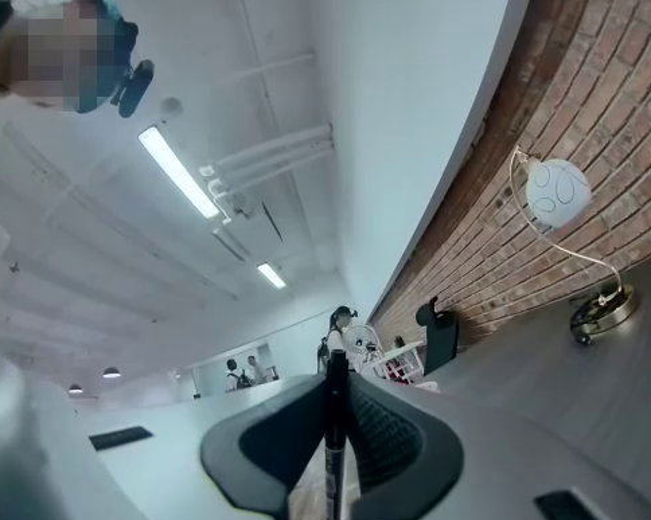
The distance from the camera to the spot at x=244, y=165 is 1.896 metres.
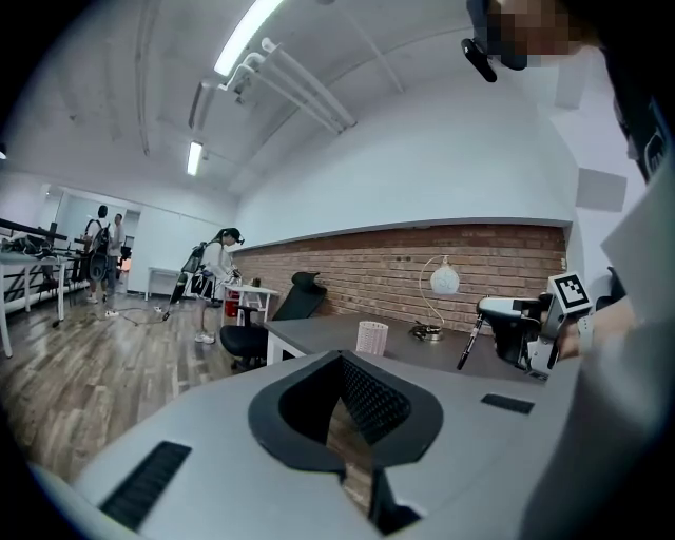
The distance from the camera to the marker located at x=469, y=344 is 0.214 metres.
